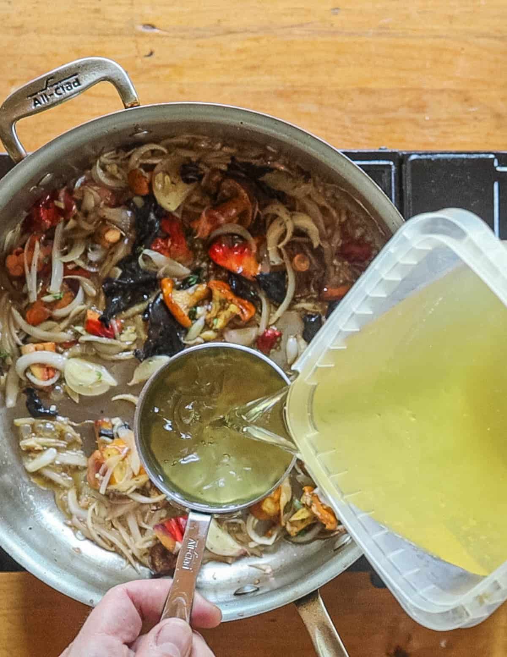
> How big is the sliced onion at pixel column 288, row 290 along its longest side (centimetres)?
Looks like 4.7 centimetres.
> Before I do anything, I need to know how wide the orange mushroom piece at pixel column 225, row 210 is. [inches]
Approximately 1.1 inches.
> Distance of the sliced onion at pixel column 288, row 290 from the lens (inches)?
Roughly 23.5 inches.
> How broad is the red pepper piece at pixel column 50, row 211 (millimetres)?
Around 19 millimetres, I'd say.
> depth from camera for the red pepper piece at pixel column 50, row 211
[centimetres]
Approximately 58.0 centimetres.
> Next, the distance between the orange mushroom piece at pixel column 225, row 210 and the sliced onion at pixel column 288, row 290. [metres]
About 0.063 metres apart.
